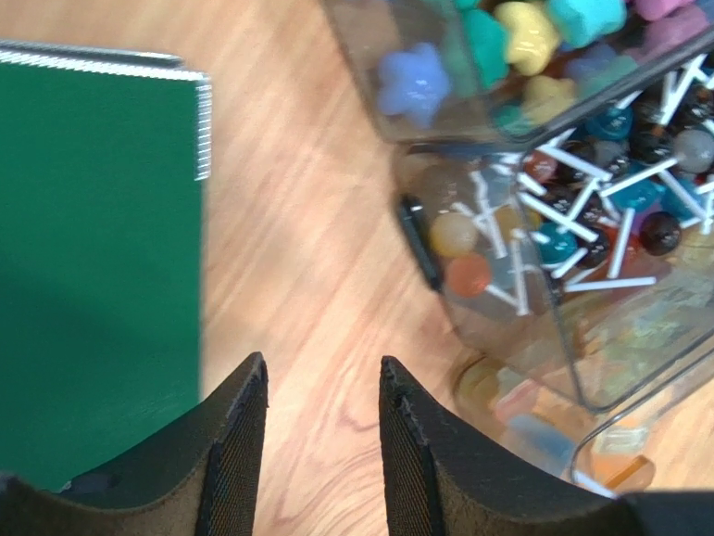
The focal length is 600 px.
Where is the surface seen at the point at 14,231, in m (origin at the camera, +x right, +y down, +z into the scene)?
(-0.084, -0.009, 0.144)

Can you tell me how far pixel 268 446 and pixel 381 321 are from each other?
0.056 metres

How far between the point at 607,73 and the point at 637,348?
0.080 meters

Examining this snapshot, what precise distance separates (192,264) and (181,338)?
22 mm

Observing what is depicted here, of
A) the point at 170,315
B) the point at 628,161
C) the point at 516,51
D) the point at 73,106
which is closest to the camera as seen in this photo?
the point at 73,106

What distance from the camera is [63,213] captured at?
14.8cm

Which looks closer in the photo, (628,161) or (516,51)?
(516,51)

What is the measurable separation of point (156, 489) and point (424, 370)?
152mm

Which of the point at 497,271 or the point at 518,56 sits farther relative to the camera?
the point at 518,56

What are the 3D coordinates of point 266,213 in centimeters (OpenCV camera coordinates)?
(-2.7, -1.6, 18.1)

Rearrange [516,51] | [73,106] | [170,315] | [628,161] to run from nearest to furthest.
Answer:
[73,106]
[170,315]
[516,51]
[628,161]

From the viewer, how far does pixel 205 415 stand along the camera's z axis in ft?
0.333

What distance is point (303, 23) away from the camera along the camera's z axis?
0.579 ft

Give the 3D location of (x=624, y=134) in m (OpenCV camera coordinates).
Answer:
(0.090, -0.045, 0.209)

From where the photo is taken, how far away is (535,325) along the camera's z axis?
168 mm

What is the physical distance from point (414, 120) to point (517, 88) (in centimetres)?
4.6

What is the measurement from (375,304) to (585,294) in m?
0.074

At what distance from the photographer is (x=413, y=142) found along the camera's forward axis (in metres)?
0.177

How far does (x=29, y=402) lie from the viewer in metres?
0.155

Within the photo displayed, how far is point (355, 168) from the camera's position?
0.190 meters

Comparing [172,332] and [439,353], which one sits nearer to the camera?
[172,332]

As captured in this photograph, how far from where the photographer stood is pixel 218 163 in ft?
0.567

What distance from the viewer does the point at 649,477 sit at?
235 mm
